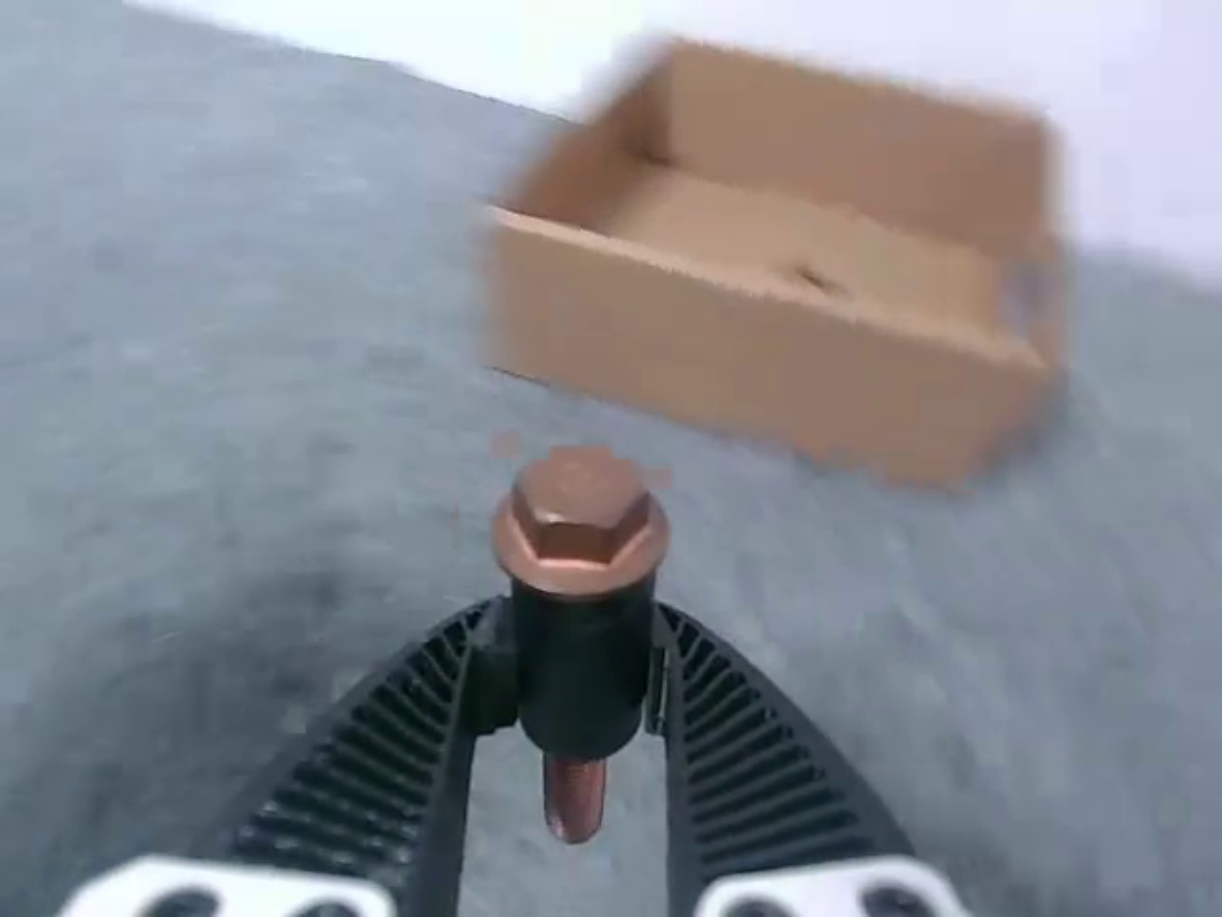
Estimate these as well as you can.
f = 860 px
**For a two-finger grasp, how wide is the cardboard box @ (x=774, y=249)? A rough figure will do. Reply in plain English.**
Close to 199 millimetres.

